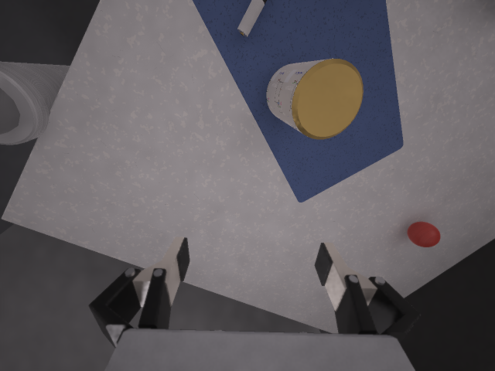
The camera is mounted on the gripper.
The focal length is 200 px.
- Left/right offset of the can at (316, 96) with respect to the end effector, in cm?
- Right 6.1 centimeters
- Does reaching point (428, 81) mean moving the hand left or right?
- Right
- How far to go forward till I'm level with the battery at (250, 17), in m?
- ~0.188 meters
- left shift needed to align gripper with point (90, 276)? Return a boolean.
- True
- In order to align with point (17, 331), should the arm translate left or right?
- Left
